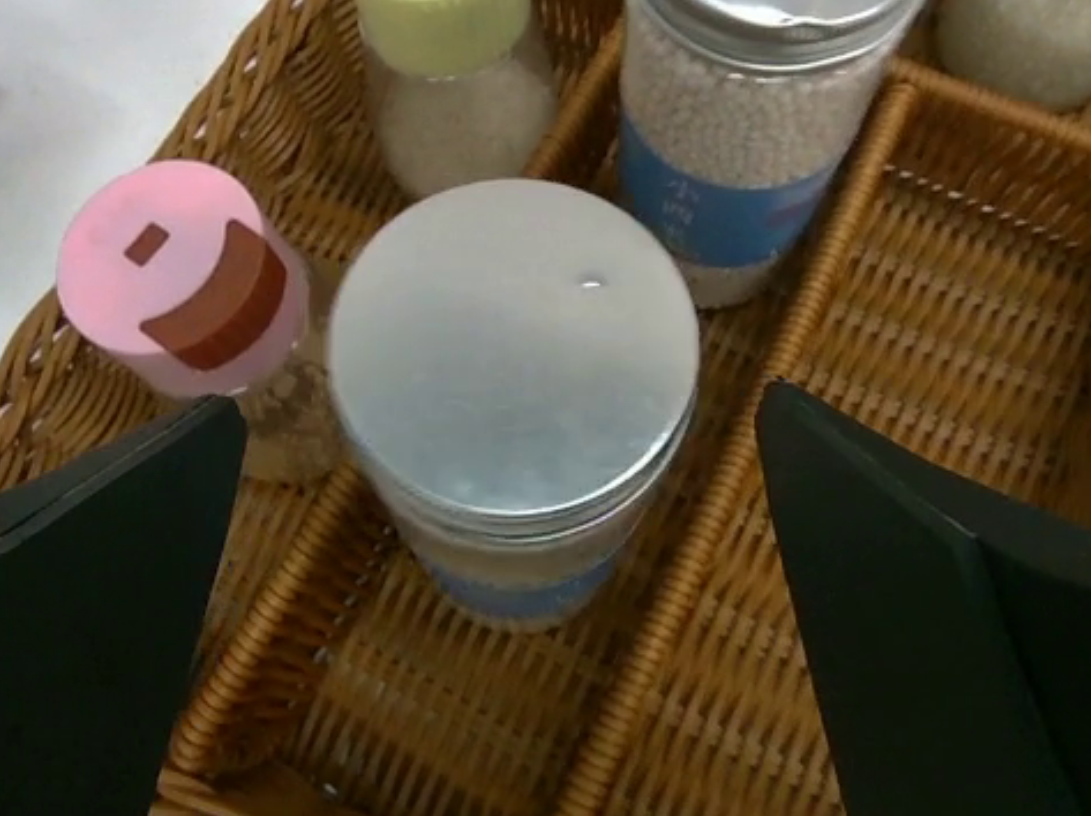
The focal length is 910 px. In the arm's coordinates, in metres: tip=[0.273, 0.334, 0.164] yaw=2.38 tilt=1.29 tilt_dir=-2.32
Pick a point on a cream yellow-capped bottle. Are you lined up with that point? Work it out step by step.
Cream yellow-capped bottle: pixel (464, 102)
Where the gripper would land if lowered straight down: (497, 411)
Error right in the image ≈ -0.017 m
Error up in the image ≈ 0.111 m
Image right, in the arm's axes = (cos(yaw), sin(yaw)) = (cos(2.38), sin(2.38)) = (-0.724, 0.690)
Image up, in the arm's axes = (-sin(yaw), cos(yaw)) = (-0.690, -0.724)
Move = error right × image right + error up × image up = -0.017 × (-0.724, 0.690) + 0.111 × (-0.690, -0.724) = (-0.064, -0.092) m
Goal = tip + move = (0.273, 0.334) + (-0.064, -0.092) = (0.209, 0.242) m
Distance to move = √((-0.064)² + (-0.092)²) = 0.112 m
Lined up (within 0.02 m)? 0.112 ≥ 0.02, so no
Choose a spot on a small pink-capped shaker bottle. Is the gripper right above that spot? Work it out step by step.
Small pink-capped shaker bottle: pixel (178, 275)
Where the gripper would land if lowered straight down: (497, 411)
Error right in the image ≈ -0.071 m
Error up in the image ≈ 0.040 m
Image right, in the arm's axes = (cos(yaw), sin(yaw)) = (cos(2.38), sin(2.38)) = (-0.724, 0.690)
Image up, in the arm's axes = (-sin(yaw), cos(yaw)) = (-0.690, -0.724)
Move = error right × image right + error up × image up = -0.071 × (-0.724, 0.690) + 0.040 × (-0.690, -0.724) = (0.024, -0.078) m
Goal = tip + move = (0.273, 0.334) + (0.024, -0.078) = (0.297, 0.256) m
Distance to move = √(0.024² + (-0.078)²) = 0.082 m
Lined up (within 0.02 m)? 0.082 ≥ 0.02, so no
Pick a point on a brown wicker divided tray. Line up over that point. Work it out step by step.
Brown wicker divided tray: pixel (1018, 291)
Where the gripper would land if lowered straight down: (497, 411)
Error right in the image ≈ 0.155 m
Error up in the image ≈ 0.074 m
Image right, in the arm's axes = (cos(yaw), sin(yaw)) = (cos(2.38), sin(2.38)) = (-0.724, 0.690)
Image up, in the arm's axes = (-sin(yaw), cos(yaw)) = (-0.690, -0.724)
Move = error right × image right + error up × image up = 0.155 × (-0.724, 0.690) + 0.074 × (-0.690, -0.724) = (-0.163, 0.053) m
Goal = tip + move = (0.273, 0.334) + (-0.163, 0.053) = (0.110, 0.387) m
Distance to move = √((-0.163)² + 0.053²) = 0.171 m
Lined up before the move (within 0.02 m)? 0.171 ≥ 0.02, so no
